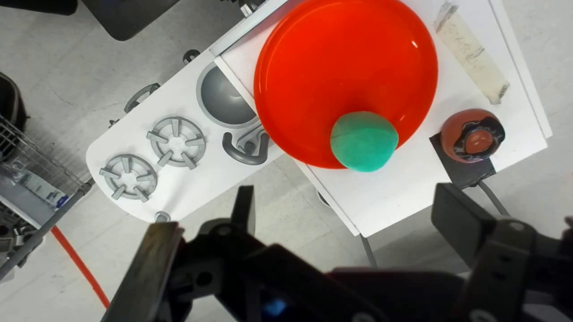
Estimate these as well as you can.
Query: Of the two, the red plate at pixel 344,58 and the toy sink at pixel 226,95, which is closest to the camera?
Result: the red plate
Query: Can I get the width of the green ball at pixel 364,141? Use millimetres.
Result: 66 millimetres
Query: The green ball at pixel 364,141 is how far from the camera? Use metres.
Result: 0.318 metres
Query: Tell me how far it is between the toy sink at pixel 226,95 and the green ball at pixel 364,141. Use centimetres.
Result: 52.3 centimetres
